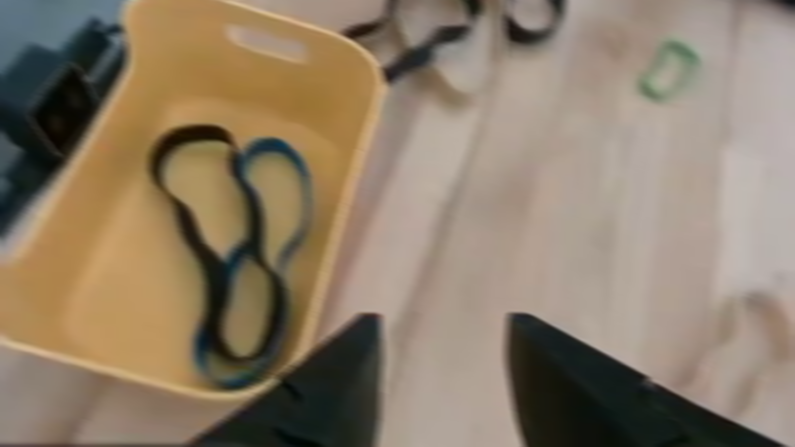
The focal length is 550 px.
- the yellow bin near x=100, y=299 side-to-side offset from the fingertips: left 16 cm
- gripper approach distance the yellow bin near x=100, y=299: 16 cm
